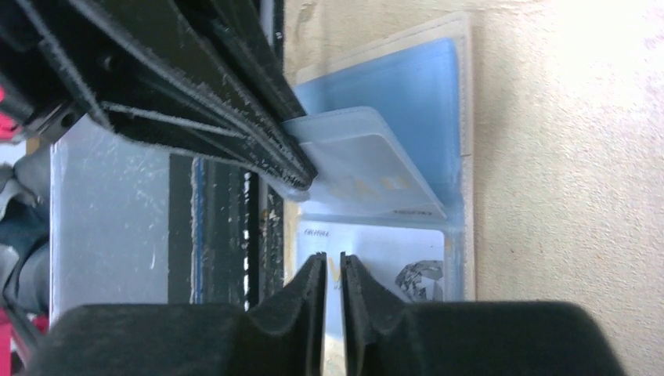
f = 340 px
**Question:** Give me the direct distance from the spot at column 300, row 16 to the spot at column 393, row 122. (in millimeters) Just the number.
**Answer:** 103

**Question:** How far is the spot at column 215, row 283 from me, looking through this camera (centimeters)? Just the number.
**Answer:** 25.9

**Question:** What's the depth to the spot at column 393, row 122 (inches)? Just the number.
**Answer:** 6.2

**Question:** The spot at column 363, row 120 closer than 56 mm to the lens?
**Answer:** No

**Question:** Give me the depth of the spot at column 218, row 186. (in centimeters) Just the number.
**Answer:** 25.7

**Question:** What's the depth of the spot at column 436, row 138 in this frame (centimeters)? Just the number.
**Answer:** 14.4

